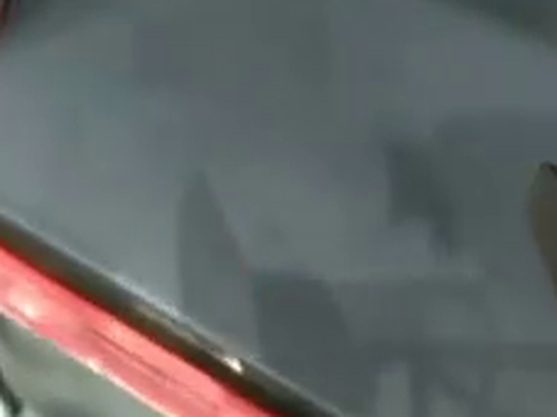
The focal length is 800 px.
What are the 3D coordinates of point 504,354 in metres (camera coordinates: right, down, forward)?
(0.070, 0.046, 0.264)

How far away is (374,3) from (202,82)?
6.8 cm

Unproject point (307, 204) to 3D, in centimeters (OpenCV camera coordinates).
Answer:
(0.9, -0.1, 27.7)

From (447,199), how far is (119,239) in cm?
11.2

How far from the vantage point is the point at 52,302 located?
268 mm

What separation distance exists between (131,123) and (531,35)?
144mm

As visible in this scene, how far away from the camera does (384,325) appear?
26.6cm

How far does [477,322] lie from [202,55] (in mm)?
132

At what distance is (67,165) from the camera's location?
11.05 inches

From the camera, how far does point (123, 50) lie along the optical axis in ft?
0.960

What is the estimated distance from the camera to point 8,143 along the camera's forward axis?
28.2 cm

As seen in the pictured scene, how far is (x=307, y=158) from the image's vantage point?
0.925ft

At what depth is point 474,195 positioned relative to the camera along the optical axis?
27.8 cm

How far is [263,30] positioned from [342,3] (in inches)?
1.19

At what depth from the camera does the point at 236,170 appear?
28.0 cm

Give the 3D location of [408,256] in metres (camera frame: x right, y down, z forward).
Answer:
(0.042, 0.016, 0.272)

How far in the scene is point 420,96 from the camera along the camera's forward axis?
0.287 m

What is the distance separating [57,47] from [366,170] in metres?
0.123
